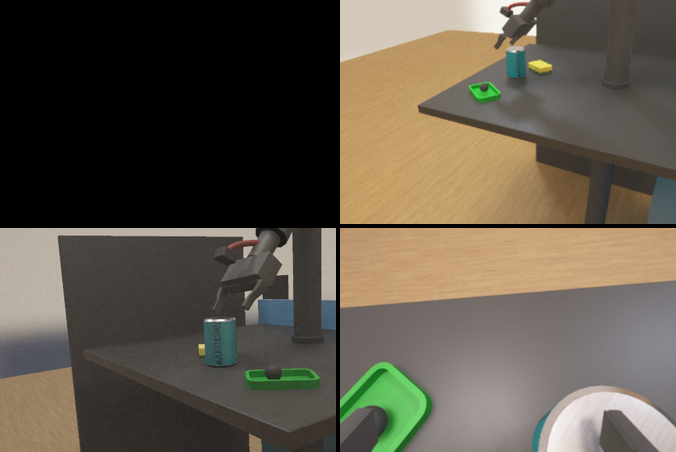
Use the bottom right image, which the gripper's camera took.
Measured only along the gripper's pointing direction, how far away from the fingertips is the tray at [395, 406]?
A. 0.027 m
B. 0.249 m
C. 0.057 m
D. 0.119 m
D. 0.119 m

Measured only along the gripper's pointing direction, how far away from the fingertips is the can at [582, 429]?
0.013 m.

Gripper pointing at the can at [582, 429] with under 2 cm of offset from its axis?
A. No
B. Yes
A. No

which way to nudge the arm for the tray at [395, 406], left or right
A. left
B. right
A. left

